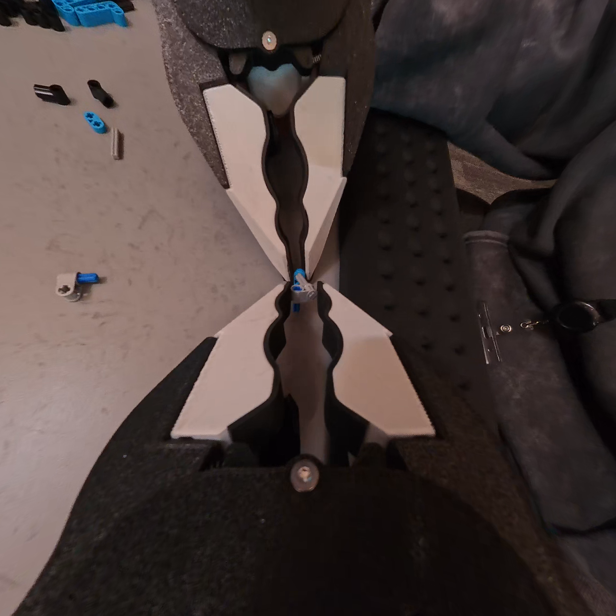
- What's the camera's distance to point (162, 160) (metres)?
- about 0.179 metres
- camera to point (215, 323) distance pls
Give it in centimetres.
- about 15.2 centimetres
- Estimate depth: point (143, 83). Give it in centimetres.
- about 19.6 centimetres
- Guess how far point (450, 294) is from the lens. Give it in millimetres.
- about 175 millimetres
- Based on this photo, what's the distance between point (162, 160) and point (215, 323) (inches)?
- about 4.9 inches
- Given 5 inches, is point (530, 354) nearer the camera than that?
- no
